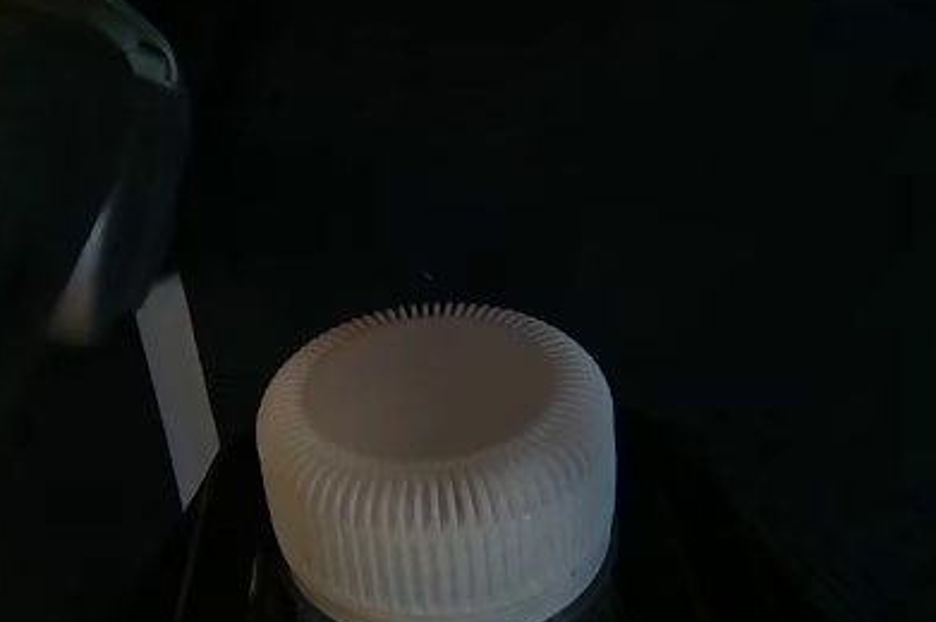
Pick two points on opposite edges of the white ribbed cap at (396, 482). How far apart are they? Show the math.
True size ≈ 2.6 cm
Edges: (270, 498), (614, 455)
Size in the image = sqrt((614 - 270)^2 + (498 - 455)^2) = 347 px
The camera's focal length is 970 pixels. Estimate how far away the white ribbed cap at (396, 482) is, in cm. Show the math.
Distance = focal length * true size / size in the image = 970 * 2.6 / 347 = 7.3 cm
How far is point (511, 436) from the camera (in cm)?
7.1
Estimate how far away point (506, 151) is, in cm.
62.4
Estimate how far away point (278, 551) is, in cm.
7.1
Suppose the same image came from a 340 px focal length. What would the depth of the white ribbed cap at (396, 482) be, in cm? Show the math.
Distance = focal length * true size / size in the image = 340 * 2.6 / 347 = 2.5 cm
